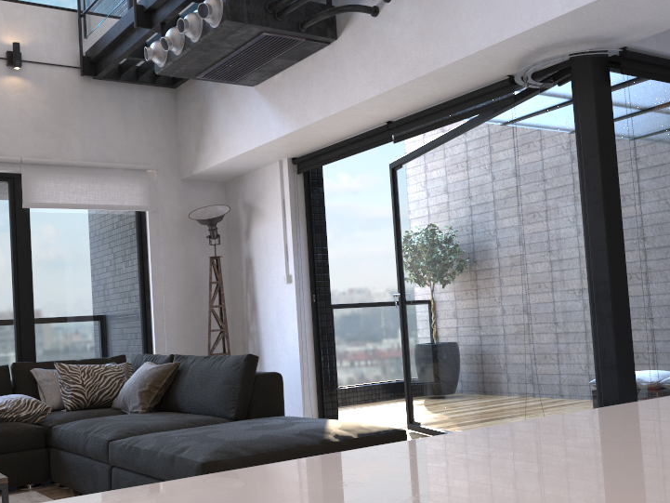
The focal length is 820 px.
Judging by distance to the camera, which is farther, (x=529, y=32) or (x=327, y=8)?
(x=327, y=8)

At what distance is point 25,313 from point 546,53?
3972mm

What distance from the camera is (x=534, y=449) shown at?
2.18 ft

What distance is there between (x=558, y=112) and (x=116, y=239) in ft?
11.7

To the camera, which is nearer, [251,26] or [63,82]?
[251,26]

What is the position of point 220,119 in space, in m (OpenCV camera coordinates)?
(-0.84, -0.96, 6.04)

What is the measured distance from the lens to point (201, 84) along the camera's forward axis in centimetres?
630

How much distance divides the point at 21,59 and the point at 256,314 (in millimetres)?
2559

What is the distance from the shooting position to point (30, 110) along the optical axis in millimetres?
5988

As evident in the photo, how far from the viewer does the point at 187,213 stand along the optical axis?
21.7 feet

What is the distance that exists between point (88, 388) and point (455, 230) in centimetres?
256

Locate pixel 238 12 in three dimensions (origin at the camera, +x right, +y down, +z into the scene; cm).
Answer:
(-52, -128, 447)

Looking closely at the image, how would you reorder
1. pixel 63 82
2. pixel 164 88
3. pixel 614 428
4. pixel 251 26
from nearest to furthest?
pixel 614 428, pixel 251 26, pixel 63 82, pixel 164 88

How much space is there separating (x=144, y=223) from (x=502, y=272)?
295 cm

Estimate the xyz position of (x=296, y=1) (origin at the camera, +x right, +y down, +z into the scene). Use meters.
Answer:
(-0.20, -1.34, 4.45)

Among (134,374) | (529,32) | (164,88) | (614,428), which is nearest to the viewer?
(614,428)

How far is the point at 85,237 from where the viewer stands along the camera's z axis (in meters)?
6.20

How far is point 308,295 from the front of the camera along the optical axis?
6023 mm

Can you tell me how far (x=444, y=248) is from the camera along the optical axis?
18.4 ft

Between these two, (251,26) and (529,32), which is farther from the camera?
(251,26)

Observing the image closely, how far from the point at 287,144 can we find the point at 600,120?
226 cm

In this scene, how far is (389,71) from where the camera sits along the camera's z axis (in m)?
4.45

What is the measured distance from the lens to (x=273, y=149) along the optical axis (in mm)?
5714
